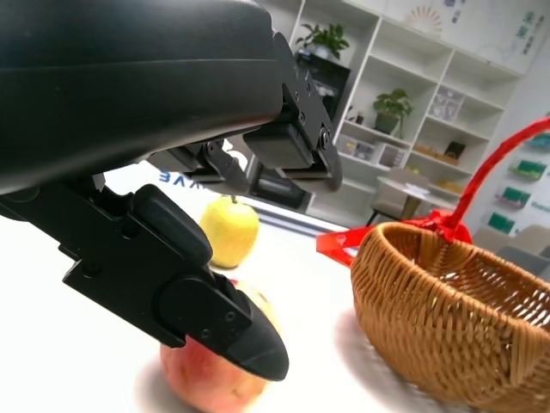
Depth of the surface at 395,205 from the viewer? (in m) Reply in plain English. The camera sees the surface at 395,205 at a depth of 3.275 m.
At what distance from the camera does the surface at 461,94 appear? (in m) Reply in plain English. Relative to the camera, the surface at 461,94 sits at a depth of 3.751 m.
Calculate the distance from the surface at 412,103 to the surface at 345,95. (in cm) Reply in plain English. Going straight from the surface at 412,103 to the surface at 345,95 covers 81.1 cm.
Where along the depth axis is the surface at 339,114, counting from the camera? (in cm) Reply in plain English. From the viewpoint of this photo, the surface at 339,114 is 382.7 cm away.
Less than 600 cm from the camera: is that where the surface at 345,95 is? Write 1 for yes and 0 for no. 1
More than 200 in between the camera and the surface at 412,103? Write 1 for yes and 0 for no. 0
